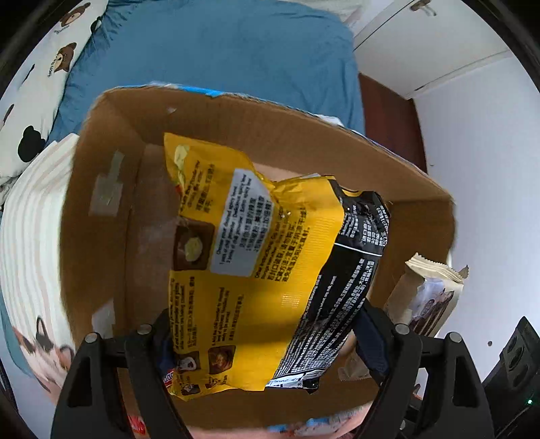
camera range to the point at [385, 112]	125.3 centimetres
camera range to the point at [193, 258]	5.6 centimetres
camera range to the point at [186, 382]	7.0 centimetres
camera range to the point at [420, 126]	136.0 centimetres
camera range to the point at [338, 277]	7.5 centimetres
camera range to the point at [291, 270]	6.8 centimetres
